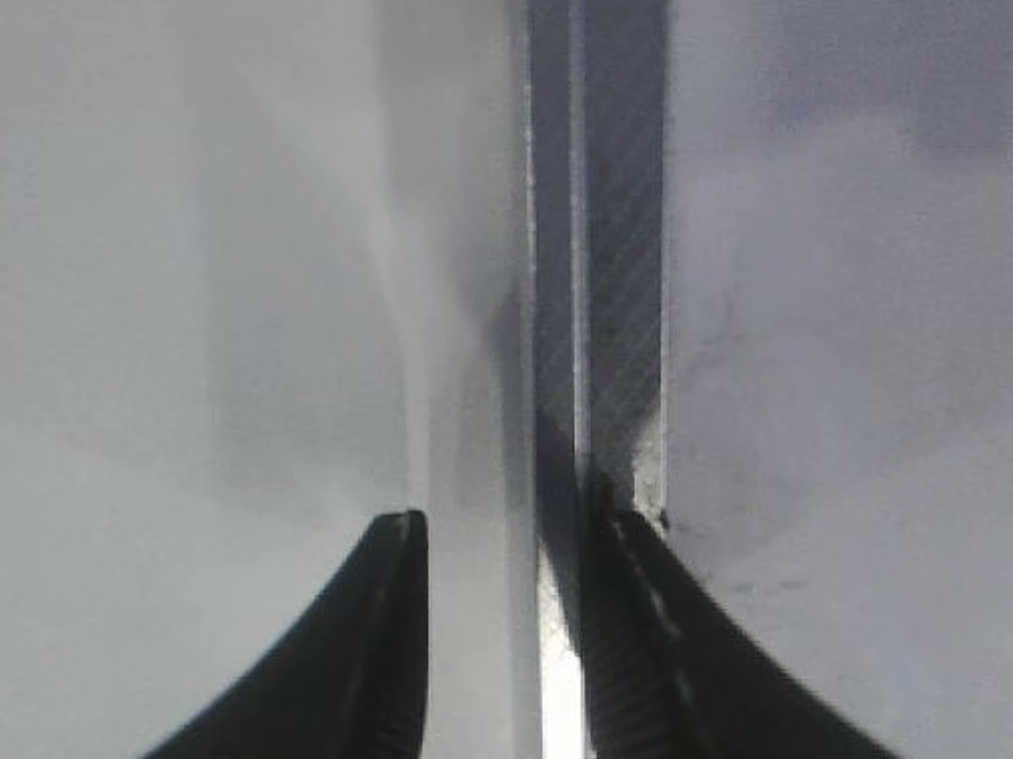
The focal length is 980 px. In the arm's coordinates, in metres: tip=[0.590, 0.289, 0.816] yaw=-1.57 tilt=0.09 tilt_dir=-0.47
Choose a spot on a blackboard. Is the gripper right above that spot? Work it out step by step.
Blackboard: pixel (617, 277)
Spot straight below the gripper: (509, 594)
Gap right in the picture ~ 0.011 m
Gap up in the picture ~ 0.042 m
Picture right, in the arm's axes = (cos(yaw), sin(yaw)) = (cos(-1.57), sin(-1.57)) = (0.001, -1.000)
Picture up, in the arm's axes = (-sin(yaw), cos(yaw)) = (1.000, 0.001)
Move = gap right * picture right + gap up * picture up = 0.011 * (0.001, -1.000) + 0.042 * (1.000, 0.001) = (0.042, -0.011) m
New position = tip + move = (0.590, 0.289) + (0.042, -0.011) = (0.632, 0.278) m
Distance to move = sqrt(0.042**2 + (-0.011)**2) = 0.043 m
Lined up (within 0.02 m)? 0.043 >= 0.02, so no
